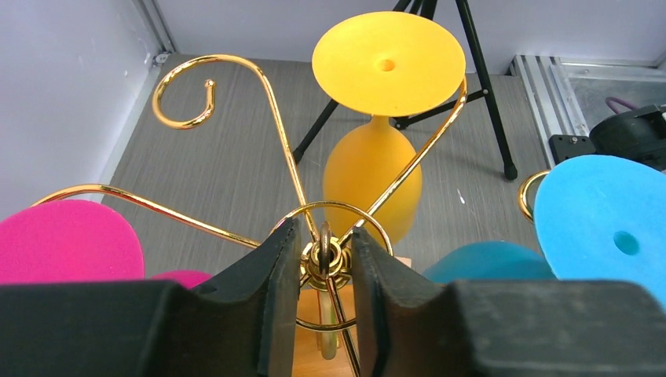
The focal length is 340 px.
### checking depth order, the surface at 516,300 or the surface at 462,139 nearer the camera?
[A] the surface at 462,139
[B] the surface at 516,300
B

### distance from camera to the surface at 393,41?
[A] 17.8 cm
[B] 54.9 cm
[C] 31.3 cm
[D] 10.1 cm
A

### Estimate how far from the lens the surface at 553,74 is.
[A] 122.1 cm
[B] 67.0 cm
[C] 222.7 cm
B

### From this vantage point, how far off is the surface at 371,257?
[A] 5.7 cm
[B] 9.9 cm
B

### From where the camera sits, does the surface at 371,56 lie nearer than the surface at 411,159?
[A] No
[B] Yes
B

